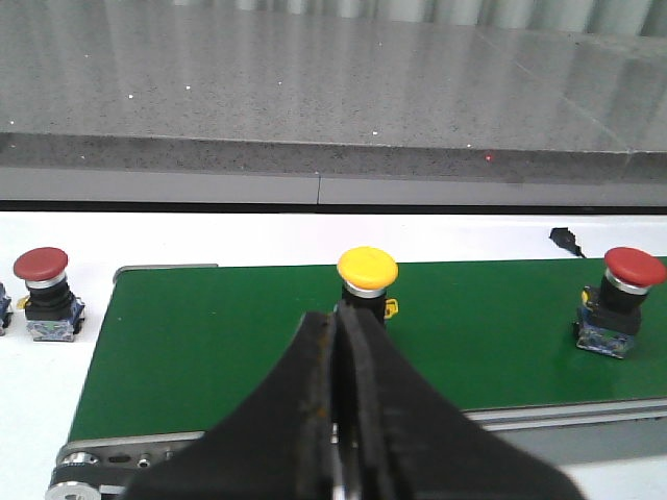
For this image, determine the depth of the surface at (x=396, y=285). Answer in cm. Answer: About 42.4 centimetres.
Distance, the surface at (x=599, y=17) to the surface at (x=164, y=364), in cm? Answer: About 121.3 centimetres.
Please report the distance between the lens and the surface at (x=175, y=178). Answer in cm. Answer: About 58.4 centimetres.
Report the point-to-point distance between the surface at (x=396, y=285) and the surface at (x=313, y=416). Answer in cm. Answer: About 35.7 centimetres.
